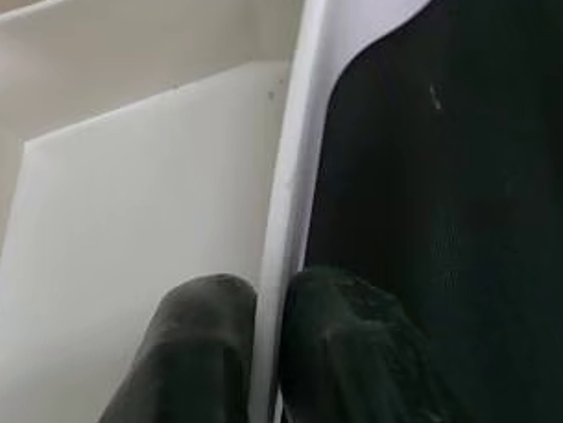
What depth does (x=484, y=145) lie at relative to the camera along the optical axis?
0.480 feet

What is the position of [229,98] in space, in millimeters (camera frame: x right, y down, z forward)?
(-10, -22, 149)

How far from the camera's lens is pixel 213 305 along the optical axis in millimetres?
81

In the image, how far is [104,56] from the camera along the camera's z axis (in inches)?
5.64

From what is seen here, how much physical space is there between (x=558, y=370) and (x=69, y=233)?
9.2cm

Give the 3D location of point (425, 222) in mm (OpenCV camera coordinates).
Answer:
(26, 2, 141)

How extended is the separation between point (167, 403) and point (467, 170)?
94mm

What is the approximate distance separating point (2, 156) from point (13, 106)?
0.036ft

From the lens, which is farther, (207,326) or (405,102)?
(405,102)

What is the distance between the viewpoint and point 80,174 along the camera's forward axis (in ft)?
0.500

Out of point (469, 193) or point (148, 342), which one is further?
point (469, 193)

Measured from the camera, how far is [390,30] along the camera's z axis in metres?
0.153

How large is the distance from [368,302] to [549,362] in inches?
2.38

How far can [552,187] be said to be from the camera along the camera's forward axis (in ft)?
0.467

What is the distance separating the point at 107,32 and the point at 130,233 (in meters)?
0.038

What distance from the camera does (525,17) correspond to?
155mm

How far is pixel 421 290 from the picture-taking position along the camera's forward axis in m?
0.136

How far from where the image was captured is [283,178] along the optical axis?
99 mm

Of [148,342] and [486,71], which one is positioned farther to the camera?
[486,71]

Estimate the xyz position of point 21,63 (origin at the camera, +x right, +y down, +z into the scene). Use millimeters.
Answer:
(-49, -28, 140)

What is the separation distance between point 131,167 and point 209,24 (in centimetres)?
3.2
